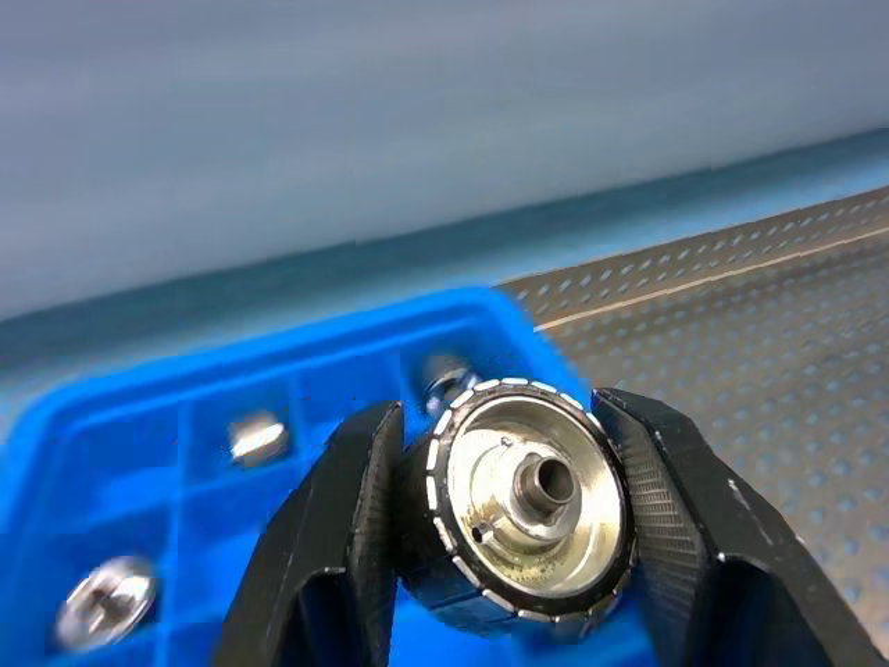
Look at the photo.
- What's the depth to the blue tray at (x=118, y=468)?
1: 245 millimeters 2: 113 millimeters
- 1
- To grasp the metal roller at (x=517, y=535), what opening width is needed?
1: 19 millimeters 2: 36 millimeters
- 2
